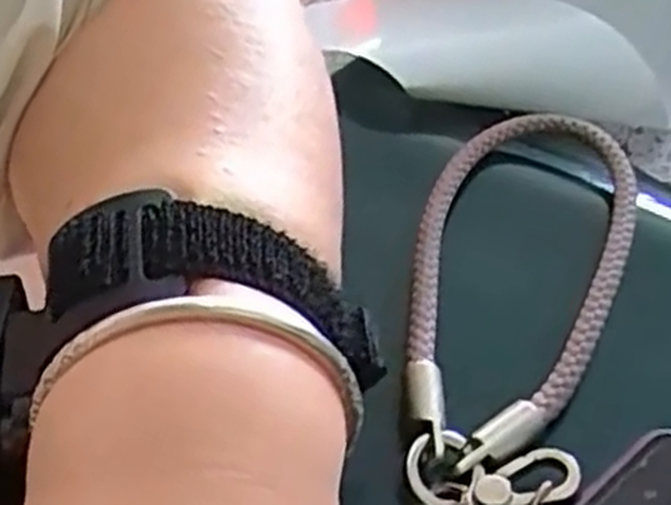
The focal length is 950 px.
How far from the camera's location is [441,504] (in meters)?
0.231

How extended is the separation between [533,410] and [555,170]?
107mm

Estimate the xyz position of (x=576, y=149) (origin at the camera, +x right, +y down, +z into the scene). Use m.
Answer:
(0.081, -0.035, 0.323)

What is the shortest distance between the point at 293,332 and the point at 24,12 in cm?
12.1

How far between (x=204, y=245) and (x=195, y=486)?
0.165ft

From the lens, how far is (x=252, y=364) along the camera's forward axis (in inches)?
6.73

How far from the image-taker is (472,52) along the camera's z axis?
14.46 inches

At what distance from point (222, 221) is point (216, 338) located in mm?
32

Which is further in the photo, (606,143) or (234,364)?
(606,143)

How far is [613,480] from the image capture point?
0.752 feet

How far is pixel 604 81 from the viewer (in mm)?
377

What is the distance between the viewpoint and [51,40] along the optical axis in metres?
0.245

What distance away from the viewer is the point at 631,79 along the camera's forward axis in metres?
0.374

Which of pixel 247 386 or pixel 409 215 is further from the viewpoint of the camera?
pixel 409 215

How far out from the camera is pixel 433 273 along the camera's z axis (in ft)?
0.905

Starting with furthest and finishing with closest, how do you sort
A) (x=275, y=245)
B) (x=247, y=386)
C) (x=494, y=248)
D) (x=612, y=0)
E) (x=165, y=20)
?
(x=612, y=0) > (x=494, y=248) > (x=165, y=20) > (x=275, y=245) > (x=247, y=386)

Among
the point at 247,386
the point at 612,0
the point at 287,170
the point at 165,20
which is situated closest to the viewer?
the point at 247,386

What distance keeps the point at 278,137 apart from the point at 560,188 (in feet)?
0.418

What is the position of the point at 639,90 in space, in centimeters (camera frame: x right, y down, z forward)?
(12.0, -6.4, 37.7)

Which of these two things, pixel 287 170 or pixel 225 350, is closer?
pixel 225 350

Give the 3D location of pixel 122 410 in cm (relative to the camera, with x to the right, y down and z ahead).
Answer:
(-3.7, 2.7, 16.6)

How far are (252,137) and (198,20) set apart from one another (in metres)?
0.046

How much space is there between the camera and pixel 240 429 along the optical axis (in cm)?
16.3
